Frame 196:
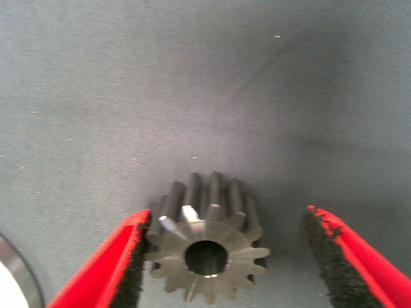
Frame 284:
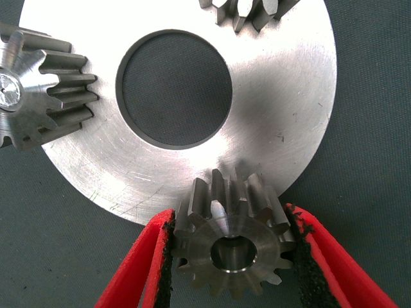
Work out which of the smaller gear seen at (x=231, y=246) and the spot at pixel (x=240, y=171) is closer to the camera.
The smaller gear seen at (x=231, y=246)

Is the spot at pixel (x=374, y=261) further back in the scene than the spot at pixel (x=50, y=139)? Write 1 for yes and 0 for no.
1

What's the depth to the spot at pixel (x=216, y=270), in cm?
8.3 cm

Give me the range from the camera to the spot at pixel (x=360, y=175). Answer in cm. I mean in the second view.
12.0 cm

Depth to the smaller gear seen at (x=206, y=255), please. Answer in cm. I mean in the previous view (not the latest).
8.9 cm

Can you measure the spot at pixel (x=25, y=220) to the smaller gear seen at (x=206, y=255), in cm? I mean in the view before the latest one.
8.1 cm

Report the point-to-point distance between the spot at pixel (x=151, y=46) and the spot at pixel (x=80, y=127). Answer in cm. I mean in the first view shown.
4.1 cm

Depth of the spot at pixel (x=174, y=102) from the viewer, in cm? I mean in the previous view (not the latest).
9.0 cm

